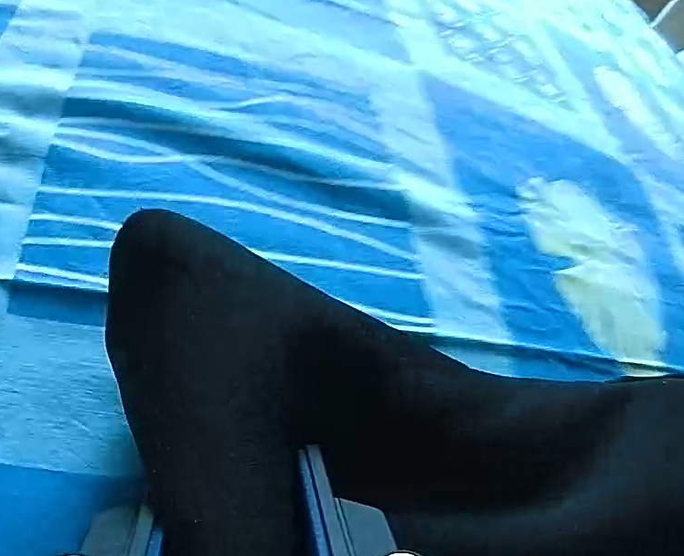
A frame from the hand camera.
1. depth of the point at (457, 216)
10.1 inches
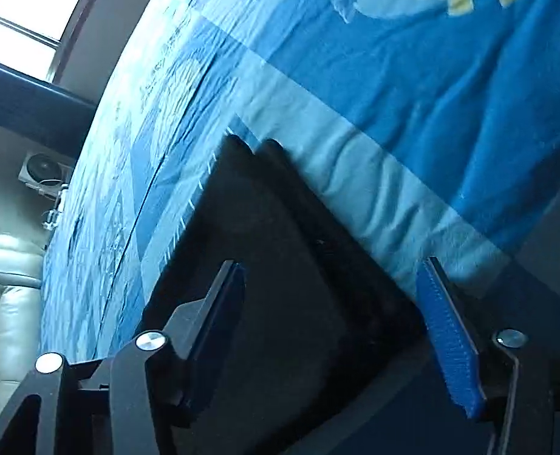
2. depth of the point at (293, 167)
7.7 inches
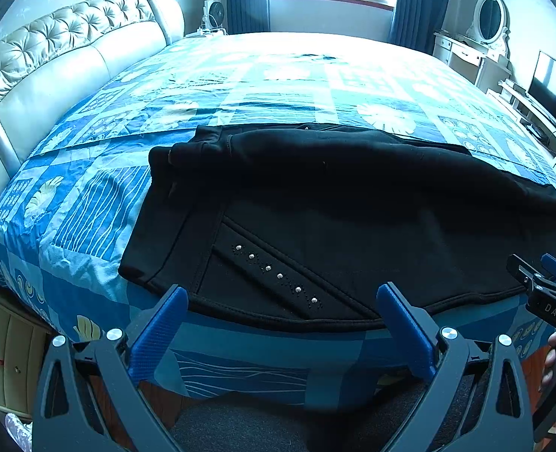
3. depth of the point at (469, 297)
6.0 inches
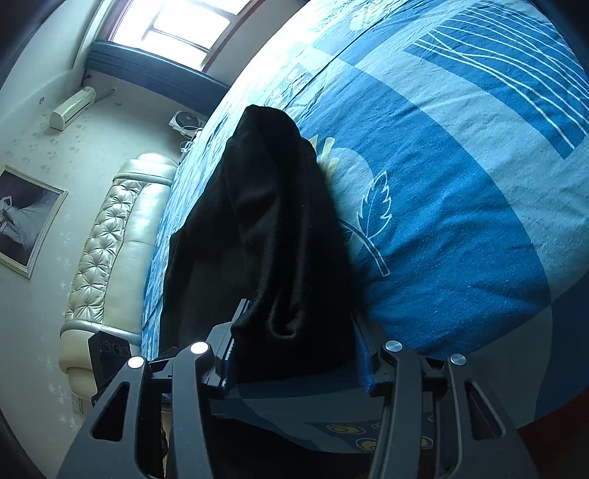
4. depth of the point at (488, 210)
2.6 inches
